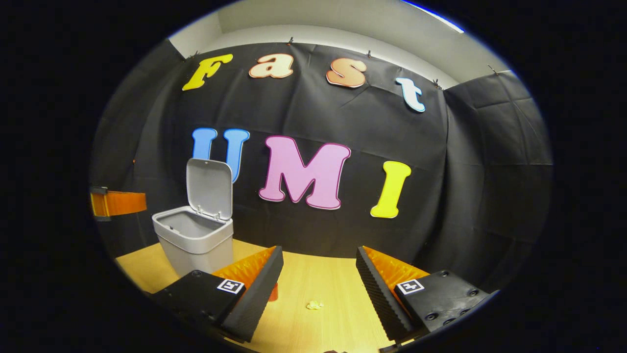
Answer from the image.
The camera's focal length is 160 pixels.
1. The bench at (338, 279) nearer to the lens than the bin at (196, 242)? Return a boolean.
False
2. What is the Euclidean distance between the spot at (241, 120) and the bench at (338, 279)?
95.3 cm.
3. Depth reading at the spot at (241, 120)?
63.4 cm.
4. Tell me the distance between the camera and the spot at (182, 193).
65.0 cm.
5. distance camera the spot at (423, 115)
71.5 cm.
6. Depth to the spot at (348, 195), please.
71.7 cm.
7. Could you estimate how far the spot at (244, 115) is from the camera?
63.2 cm.
